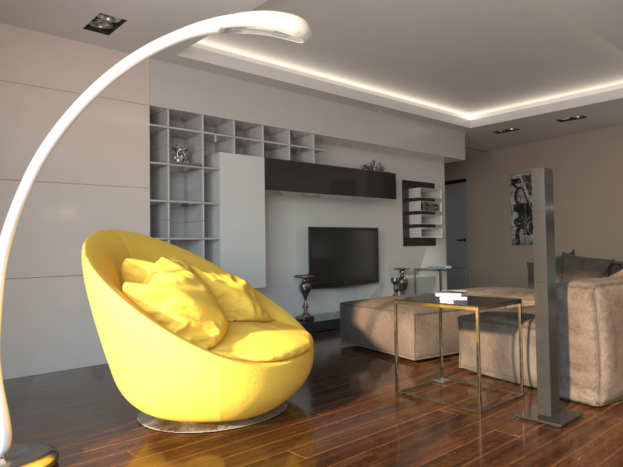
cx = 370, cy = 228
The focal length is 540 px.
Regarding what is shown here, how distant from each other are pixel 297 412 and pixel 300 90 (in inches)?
141

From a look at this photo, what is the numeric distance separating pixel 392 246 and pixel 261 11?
5.28m

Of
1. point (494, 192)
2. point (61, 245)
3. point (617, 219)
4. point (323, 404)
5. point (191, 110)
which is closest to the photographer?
point (323, 404)

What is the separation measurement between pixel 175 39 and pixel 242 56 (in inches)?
123

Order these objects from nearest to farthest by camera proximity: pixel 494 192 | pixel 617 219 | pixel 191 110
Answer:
pixel 191 110, pixel 617 219, pixel 494 192

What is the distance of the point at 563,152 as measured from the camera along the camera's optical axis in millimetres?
8138

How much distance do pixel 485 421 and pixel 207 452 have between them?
133 cm

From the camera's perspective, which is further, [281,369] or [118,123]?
[118,123]

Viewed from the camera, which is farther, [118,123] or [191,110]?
[191,110]

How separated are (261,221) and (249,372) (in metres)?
2.99

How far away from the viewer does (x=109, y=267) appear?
2.65 meters

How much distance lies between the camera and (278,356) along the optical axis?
102 inches

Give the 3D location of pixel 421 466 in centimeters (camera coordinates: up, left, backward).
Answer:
(-95, -21, -215)

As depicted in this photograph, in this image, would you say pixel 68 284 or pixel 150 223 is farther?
pixel 150 223

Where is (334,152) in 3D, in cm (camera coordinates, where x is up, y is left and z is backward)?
(91, 43, -645)

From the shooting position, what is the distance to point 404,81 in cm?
590

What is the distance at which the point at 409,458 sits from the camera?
2.23m

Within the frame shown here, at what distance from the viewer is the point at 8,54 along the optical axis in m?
3.79

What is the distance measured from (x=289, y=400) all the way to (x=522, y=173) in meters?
6.62

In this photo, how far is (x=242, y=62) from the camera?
4894 millimetres

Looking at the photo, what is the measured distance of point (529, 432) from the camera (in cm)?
251

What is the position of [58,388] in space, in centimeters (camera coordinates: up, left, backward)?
(-104, 202, -346)

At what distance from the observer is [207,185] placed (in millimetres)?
5087
